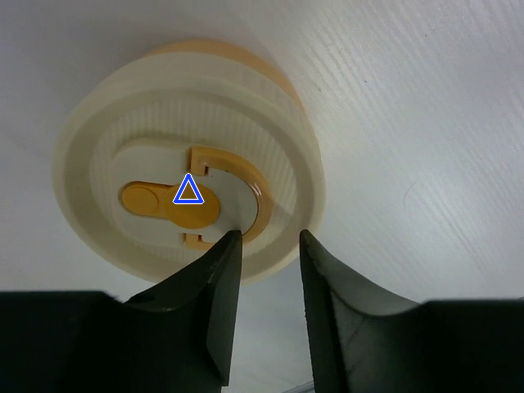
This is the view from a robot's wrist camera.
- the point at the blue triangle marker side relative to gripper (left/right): left
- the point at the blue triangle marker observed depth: 5.2 inches
